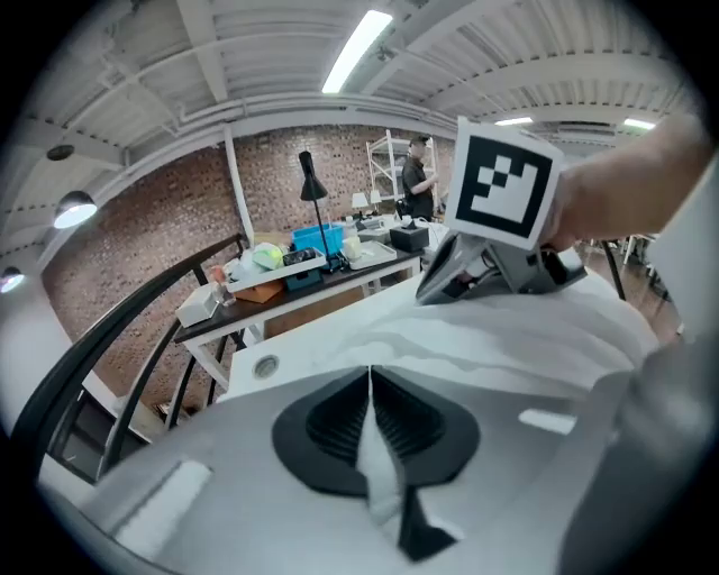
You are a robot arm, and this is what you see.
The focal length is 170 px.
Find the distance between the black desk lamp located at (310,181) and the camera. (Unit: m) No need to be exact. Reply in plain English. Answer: The distance from the camera to the black desk lamp located at (310,181) is 0.6 metres.
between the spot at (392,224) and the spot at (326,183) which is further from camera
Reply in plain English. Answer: From the camera's viewpoint, the farther of the spot at (392,224) and the spot at (326,183) is the spot at (326,183).
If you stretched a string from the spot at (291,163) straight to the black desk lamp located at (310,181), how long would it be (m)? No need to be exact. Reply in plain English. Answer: The 3D distance between the spot at (291,163) and the black desk lamp located at (310,181) comes to 2.2 metres.
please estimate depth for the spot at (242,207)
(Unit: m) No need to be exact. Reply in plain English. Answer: The range from the camera to the spot at (242,207) is 1.9 metres.
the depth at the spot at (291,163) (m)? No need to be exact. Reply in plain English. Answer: The distance from the camera to the spot at (291,163) is 2.1 metres.
